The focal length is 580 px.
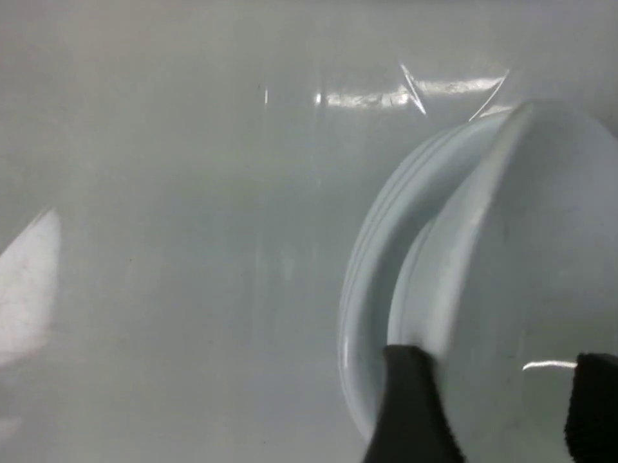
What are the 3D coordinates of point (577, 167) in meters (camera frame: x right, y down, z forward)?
(0.078, -0.019, 0.174)

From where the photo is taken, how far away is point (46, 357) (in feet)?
0.646

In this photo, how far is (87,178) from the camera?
197mm

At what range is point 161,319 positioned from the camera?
0.204 meters

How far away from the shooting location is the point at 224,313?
0.681 feet

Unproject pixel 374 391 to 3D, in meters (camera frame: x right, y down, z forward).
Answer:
(0.019, 0.047, 0.171)

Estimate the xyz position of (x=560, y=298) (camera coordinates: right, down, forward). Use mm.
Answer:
(77, 21, 183)

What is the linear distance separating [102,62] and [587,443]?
0.585ft

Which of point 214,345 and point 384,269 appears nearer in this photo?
point 384,269

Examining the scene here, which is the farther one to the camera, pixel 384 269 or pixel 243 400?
pixel 243 400

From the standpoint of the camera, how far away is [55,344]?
7.77 inches

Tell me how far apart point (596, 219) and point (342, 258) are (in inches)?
3.28

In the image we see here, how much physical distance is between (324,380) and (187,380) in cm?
5.0

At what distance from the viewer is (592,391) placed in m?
0.105

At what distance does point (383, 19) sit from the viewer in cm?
21.5

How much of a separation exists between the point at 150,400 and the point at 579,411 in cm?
14.4

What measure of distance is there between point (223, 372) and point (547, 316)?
0.362ft

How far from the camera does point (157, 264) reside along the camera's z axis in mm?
203

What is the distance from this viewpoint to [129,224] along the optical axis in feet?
0.658

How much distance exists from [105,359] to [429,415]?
5.61 inches
